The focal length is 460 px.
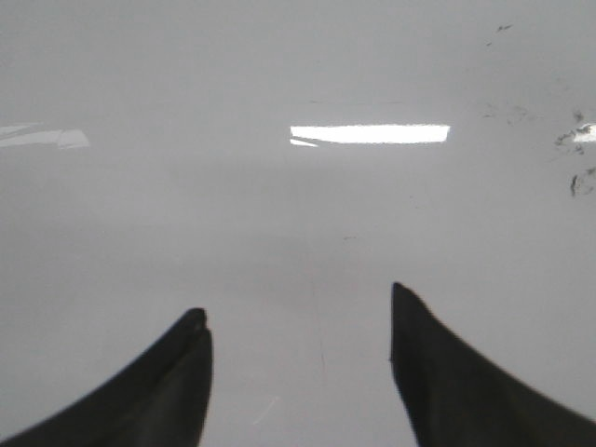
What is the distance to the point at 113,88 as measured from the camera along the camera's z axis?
0.341 m

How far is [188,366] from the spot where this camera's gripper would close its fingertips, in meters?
0.033

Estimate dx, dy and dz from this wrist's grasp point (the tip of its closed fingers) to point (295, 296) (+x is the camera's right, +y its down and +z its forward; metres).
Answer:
(-0.002, 0.032, 0.231)

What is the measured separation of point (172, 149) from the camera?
1.122 feet

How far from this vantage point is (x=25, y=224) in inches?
14.17

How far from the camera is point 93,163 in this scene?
349 millimetres

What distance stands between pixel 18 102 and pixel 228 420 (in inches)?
11.48

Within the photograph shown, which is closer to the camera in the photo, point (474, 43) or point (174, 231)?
point (474, 43)

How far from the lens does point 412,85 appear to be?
1.062 feet

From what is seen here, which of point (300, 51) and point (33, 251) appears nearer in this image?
point (300, 51)

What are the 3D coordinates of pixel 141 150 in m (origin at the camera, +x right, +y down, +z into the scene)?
(-0.115, -0.047, 0.344)

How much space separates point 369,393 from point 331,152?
184mm

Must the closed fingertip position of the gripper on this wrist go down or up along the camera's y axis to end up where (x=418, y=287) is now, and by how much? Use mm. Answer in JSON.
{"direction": "down", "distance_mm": 23}

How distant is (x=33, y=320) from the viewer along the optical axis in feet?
1.210

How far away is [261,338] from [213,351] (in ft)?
0.128

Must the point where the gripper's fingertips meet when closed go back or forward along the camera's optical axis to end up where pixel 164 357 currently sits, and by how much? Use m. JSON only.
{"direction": "back", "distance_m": 0.029}

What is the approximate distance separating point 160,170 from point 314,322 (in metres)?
0.163

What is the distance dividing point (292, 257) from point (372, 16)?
18.1cm

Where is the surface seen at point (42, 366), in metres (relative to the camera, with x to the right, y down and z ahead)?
(-0.203, 0.124, 0.373)

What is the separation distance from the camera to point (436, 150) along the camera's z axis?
327 mm

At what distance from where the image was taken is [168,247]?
0.351 m

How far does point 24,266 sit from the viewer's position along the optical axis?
1.195ft

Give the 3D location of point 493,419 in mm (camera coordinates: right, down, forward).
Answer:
(28, 30, 66)

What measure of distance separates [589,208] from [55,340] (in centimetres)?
41.2
